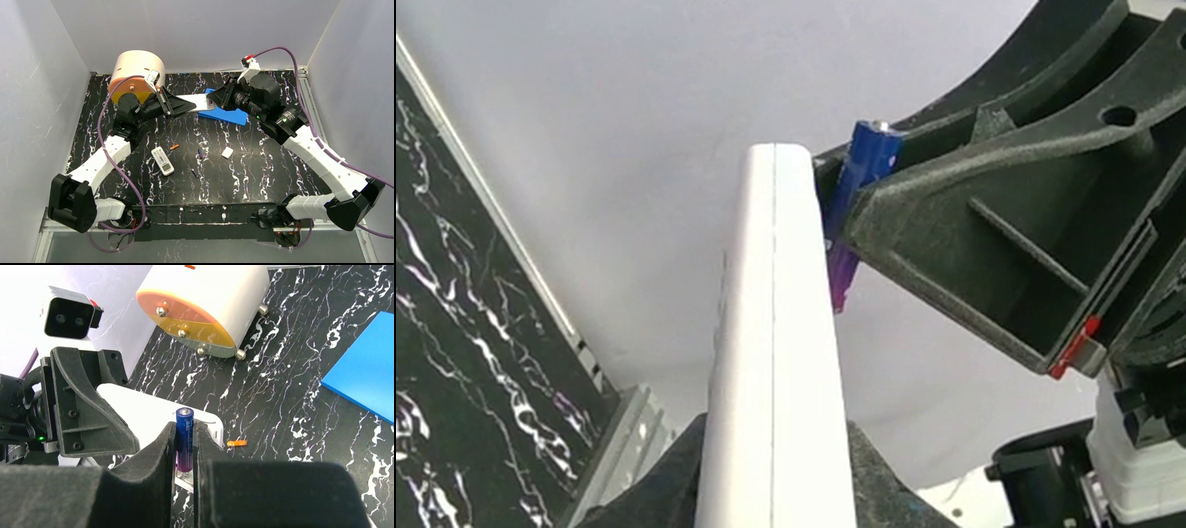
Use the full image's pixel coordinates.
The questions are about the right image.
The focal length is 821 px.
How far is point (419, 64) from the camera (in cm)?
73.1
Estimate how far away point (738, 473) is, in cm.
8.5
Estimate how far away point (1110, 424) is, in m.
0.442
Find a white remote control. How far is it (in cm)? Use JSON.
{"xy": [775, 320], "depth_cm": 11.2}
